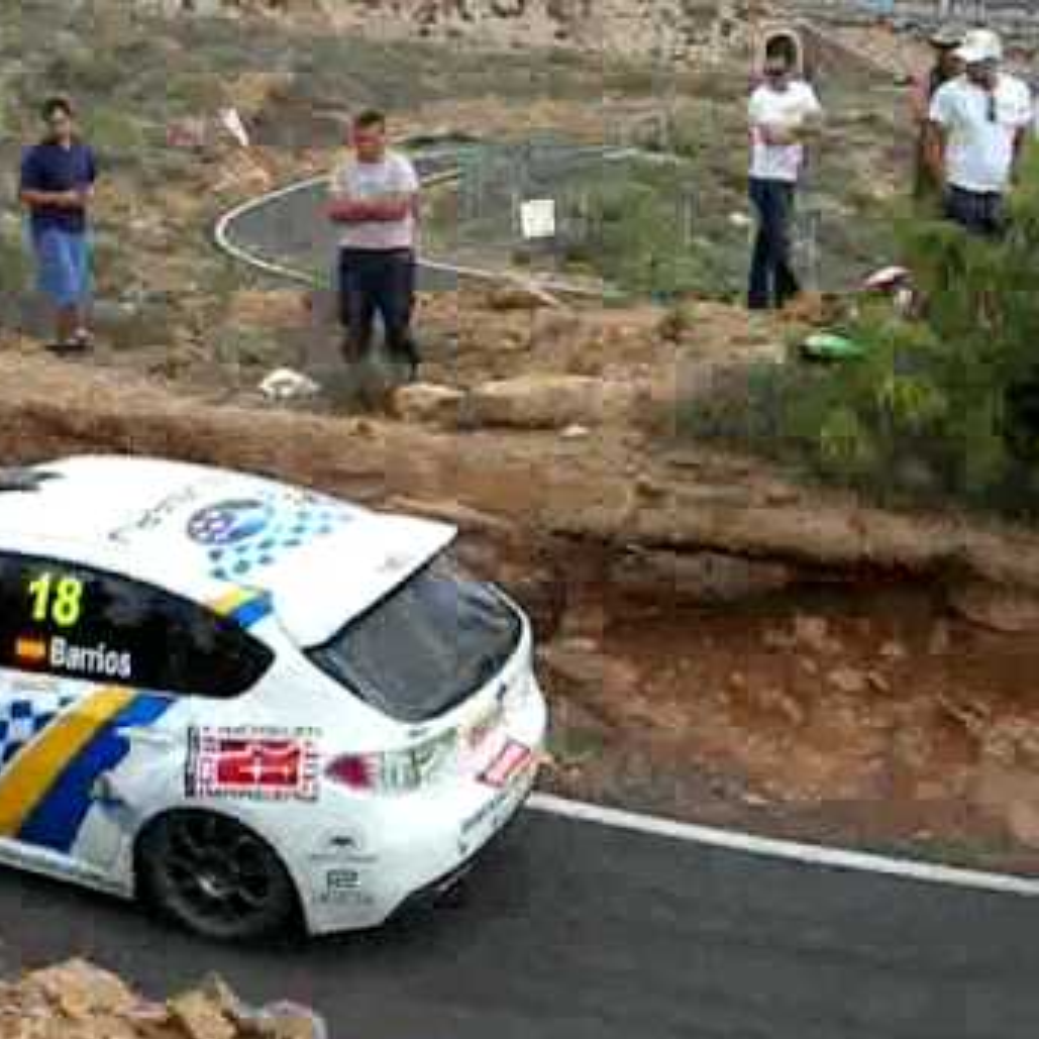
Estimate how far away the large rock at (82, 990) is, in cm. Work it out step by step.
Endpoints: (31, 985), (129, 985)
True span ≈ 31.2 cm
Apparent span = 129 - 31 = 98 px
Focal length ≈ 2350 px
Distance = focal length × true span / apparent span = 2350 × 31.2 / 98 = 748.2 cm
